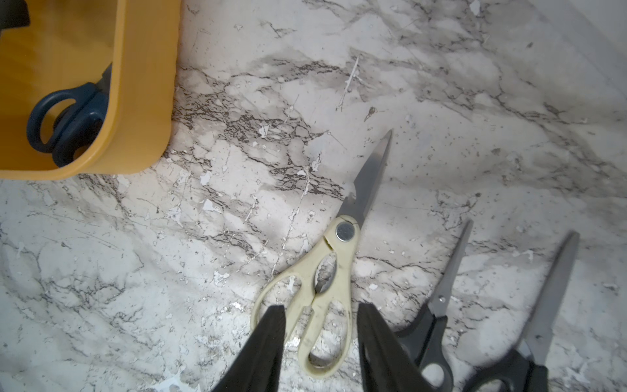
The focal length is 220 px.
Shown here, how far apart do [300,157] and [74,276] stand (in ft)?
0.78

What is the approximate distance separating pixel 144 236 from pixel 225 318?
10.2cm

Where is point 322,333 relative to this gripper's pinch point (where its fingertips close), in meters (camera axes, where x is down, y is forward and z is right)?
(0.059, 0.090, 0.006)

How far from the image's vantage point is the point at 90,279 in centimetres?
20.4

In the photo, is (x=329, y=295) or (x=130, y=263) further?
(x=130, y=263)

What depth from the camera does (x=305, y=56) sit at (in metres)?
0.19

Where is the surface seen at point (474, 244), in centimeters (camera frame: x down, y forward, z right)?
(3.8, 17.7, 12.8)

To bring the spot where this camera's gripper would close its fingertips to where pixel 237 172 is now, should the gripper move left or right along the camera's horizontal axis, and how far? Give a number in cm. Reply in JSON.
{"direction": "left", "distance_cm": 7.0}

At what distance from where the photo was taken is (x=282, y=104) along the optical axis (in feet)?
0.64

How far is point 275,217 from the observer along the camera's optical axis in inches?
7.51

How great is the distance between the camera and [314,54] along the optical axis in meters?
0.19

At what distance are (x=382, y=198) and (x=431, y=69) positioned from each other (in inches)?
4.30

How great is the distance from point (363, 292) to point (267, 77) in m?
0.19

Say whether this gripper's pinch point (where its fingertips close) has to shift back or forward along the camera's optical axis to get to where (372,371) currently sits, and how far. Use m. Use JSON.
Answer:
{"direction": "back", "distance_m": 0.019}

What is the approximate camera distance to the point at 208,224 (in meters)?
0.20

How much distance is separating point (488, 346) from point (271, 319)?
19.2 centimetres

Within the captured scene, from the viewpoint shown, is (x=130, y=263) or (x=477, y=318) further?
(x=130, y=263)

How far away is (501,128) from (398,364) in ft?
0.65

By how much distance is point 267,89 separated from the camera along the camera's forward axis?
196 mm

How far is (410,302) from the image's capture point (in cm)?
17.9

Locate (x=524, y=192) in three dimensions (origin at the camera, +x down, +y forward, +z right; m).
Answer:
(-0.001, 0.175, 0.167)

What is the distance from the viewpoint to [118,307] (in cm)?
20.1

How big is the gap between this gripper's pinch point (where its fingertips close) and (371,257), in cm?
10.0

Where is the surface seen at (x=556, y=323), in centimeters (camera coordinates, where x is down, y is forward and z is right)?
(9.4, 17.0, 18.8)
